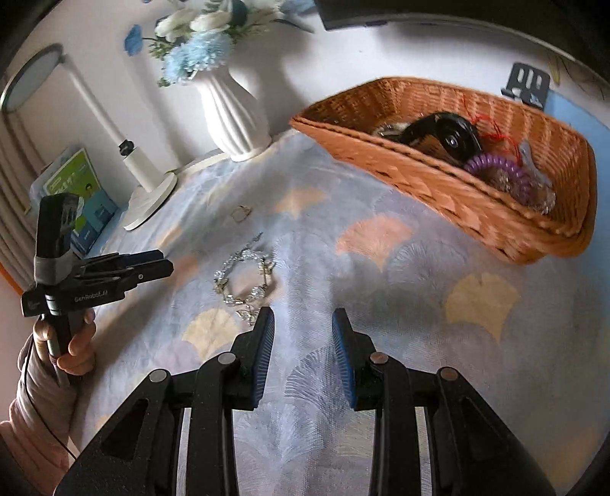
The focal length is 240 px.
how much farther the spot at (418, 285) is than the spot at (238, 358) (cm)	5.7
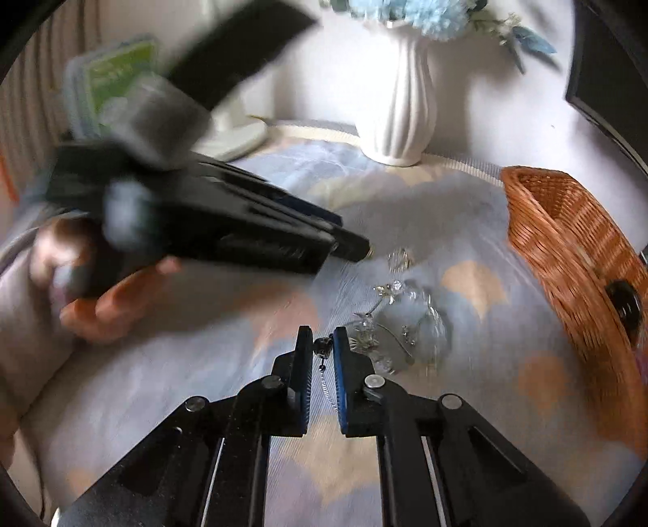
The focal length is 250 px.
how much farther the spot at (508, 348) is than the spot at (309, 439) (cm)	2.4
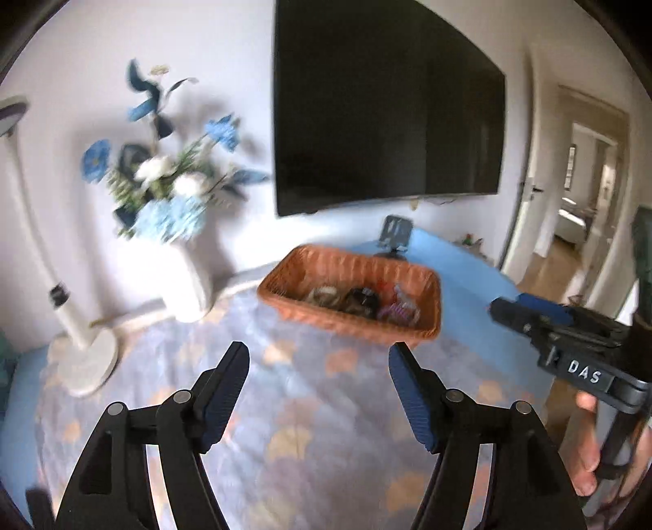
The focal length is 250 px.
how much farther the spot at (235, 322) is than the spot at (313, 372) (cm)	7.8
